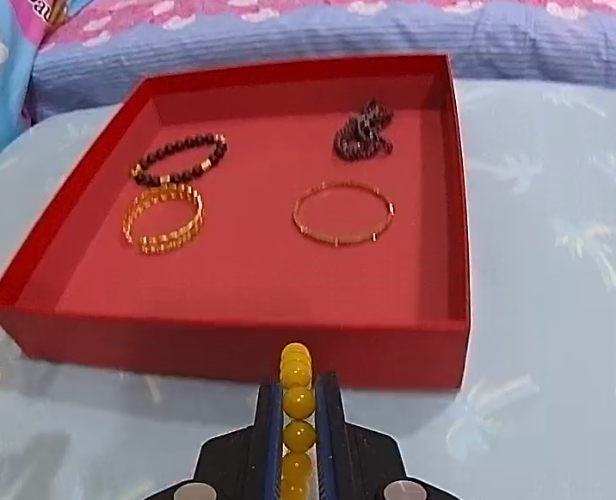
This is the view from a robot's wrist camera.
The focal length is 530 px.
Along the camera's viewing axis, pixel (174, 289) is 299mm out.
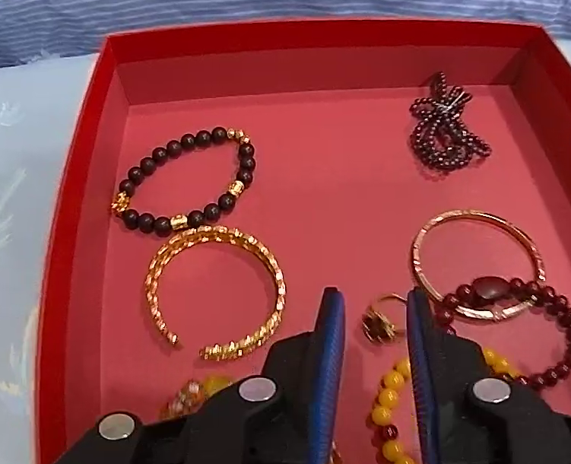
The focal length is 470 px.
Along the camera's viewing axis, pixel (45, 37) is 302mm out.
